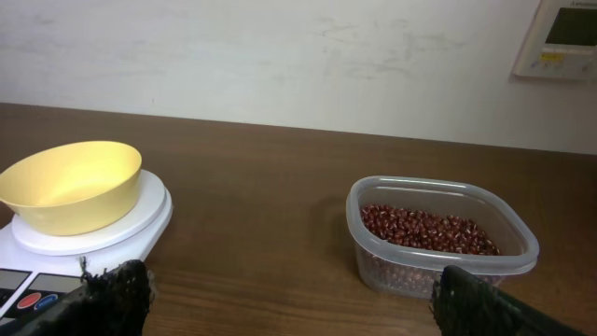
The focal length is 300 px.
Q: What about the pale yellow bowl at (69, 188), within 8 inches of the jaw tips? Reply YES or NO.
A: NO
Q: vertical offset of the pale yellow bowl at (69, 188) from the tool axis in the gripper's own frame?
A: down: 3.4 inches
